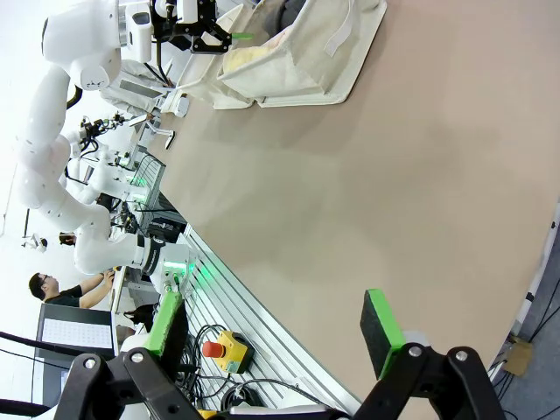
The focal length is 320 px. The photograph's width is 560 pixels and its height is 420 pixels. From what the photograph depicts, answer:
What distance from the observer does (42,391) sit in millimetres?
753

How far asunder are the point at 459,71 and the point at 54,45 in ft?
1.75

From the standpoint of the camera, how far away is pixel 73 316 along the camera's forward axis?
1.21 metres

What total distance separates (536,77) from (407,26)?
0.22 m

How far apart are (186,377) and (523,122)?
1.03m

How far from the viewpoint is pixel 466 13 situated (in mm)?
297

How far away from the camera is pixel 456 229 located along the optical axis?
267 mm

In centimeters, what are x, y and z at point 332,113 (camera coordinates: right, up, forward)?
(7.9, 15.6, 45.8)

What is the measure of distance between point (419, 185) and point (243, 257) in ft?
1.07

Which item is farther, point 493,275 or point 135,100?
point 135,100

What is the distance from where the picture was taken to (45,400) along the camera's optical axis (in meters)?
0.73

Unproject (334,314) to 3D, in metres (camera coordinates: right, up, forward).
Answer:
(0.063, -0.114, 0.353)

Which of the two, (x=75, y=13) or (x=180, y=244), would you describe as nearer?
(x=75, y=13)

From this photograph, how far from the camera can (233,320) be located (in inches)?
30.58

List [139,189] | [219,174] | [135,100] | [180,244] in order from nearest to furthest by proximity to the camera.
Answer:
[219,174], [180,244], [139,189], [135,100]

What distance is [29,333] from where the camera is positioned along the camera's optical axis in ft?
10.06

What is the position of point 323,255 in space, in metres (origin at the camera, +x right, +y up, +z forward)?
(0.054, -0.049, 0.396)

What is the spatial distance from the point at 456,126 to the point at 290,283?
288 millimetres

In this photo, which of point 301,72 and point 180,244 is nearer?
point 301,72

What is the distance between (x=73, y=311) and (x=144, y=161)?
1566mm

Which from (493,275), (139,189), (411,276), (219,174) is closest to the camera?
(493,275)

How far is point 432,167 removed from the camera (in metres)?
0.30

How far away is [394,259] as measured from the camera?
1.027 feet
